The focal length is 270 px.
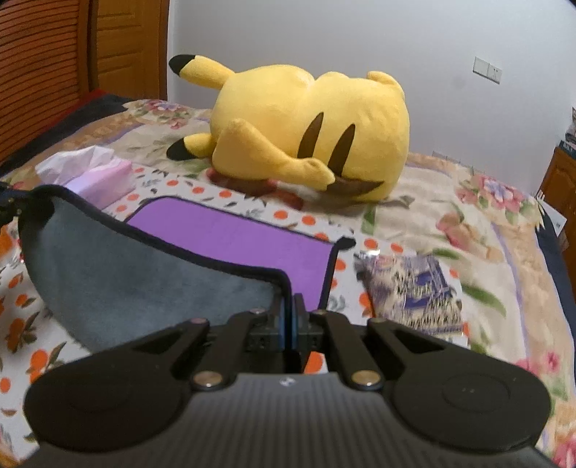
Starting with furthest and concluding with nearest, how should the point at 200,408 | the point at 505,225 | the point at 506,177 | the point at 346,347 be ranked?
the point at 506,177 > the point at 505,225 > the point at 346,347 > the point at 200,408

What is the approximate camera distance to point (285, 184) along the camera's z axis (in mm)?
504

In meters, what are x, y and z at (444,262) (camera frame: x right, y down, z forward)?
(0.251, 0.045, 0.379)

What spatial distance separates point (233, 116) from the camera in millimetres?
440

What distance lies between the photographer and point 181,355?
64 millimetres

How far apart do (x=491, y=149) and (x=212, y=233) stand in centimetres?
157.2

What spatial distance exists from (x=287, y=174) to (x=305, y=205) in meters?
0.081

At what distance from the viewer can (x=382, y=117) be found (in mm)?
384

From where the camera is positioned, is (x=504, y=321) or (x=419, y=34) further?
(x=419, y=34)

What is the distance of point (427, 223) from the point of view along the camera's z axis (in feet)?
1.539

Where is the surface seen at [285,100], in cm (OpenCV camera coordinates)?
(-0.5, -23.4, 42.9)

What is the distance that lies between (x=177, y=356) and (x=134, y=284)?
5.89 inches

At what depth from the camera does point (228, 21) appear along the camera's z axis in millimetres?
1252

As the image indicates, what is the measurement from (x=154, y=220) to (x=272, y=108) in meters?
0.267

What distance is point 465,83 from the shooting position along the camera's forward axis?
102.7 centimetres

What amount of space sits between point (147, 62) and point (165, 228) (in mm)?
1711

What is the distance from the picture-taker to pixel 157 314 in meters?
0.167

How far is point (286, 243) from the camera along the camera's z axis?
0.349 meters

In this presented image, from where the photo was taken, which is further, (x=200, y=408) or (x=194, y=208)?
(x=194, y=208)

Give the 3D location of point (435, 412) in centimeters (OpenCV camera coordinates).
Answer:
(3.0, 3.6, 3.9)

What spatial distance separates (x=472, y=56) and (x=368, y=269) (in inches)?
56.88

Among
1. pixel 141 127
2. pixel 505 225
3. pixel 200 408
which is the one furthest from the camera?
pixel 141 127

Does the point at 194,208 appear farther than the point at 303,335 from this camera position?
Yes
